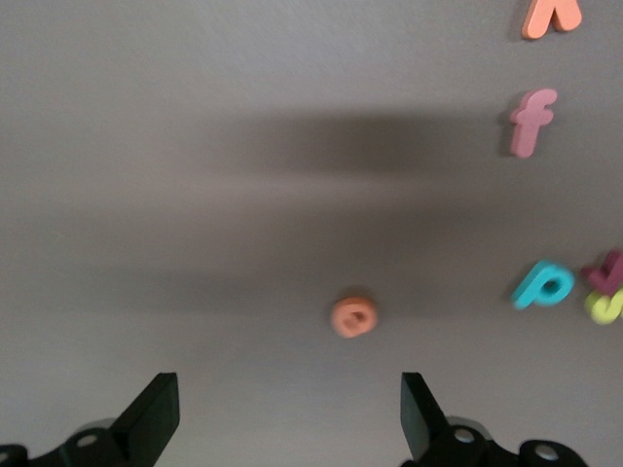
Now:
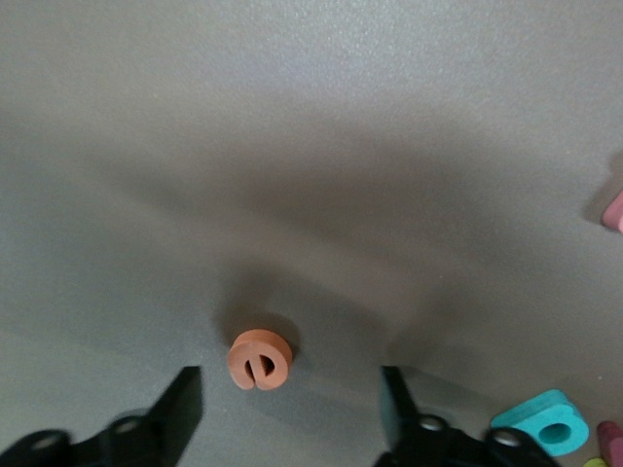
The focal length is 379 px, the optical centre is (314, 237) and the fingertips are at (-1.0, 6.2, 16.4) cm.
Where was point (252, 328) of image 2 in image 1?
[339, 300]
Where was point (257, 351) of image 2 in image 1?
[347, 311]
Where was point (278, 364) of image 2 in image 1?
[363, 314]
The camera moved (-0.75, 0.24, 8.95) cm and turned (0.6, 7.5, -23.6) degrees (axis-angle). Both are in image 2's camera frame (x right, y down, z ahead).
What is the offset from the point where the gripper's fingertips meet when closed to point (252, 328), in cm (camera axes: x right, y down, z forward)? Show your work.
Match in image 1: (339, 300)
Lens distortion: small
With the camera's turn undone = (339, 300) rotated by (-0.6, -7.5, 23.6) degrees = (262, 299)
Shift in y = 299 - 328 = -29 px
Pixels from centre = 299 - 237 = 62 px
Depth = (focal length · move down - pixels from centre · move ahead) / shift = (379 · 0.24 - 62 · 8.95) / (-29) = (90.96 - 554.9) / (-29) = -463.94 / (-29) = 16.0 cm
Right of the camera = (x - centre x) · depth / focal length = (252 - 314) · 16.0 / 379 = -2.6 cm
Down from the camera = (y - centre y) · depth / focal length = (328 - 237) · 16.0 / 379 = 3.8 cm
Offset = (right, down, depth) - fingertips = (-2.6, 3.8, 16.0) - (-1.0, 6.2, 16.4) = (-1.6, -2.4, -0.4) cm
Is that point where the fingertips would close? no
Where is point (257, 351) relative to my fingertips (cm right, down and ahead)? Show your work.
Match in image 1: (347, 311)
Lens distortion: small
With the camera's turn undone = (347, 311) rotated by (-0.6, -7.5, 23.6) degrees = (265, 312)
Shift in y = 312 - 351 = -39 px
Pixels from centre = 312 - 237 = 75 px
Depth = (focal length · move down - pixels from centre · move ahead) / shift = (379 · 0.24 - 75 · 8.95) / (-39) = (90.96 - 671.25) / (-39) = -580.29 / (-39) = 14.9 cm
Right of the camera = (x - centre x) · depth / focal length = (257 - 314) · 14.9 / 379 = -2.2 cm
Down from the camera = (y - centre y) · depth / focal length = (351 - 237) · 14.9 / 379 = 4.5 cm
Offset = (right, down, depth) - fingertips = (-2.2, 4.5, 14.9) - (-1.0, 6.2, 16.4) = (-1.2, -1.7, -1.5) cm
Is that point where the fingertips would close? no
